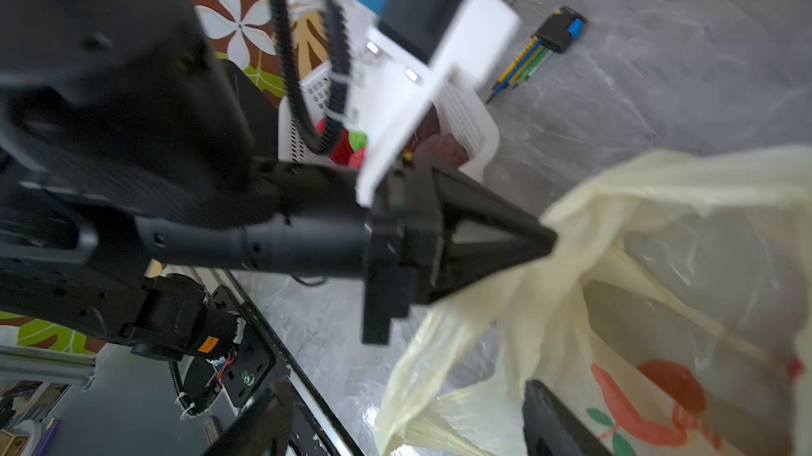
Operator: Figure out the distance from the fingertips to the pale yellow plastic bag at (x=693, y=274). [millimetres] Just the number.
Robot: 304
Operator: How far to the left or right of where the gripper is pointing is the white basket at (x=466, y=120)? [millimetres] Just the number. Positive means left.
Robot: -70
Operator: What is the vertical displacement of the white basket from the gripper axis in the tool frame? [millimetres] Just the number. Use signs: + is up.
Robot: 24
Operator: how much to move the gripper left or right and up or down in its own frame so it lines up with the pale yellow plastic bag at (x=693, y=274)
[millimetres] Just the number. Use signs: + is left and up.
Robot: -249, -70
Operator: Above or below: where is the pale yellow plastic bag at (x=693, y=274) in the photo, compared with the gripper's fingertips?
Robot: above
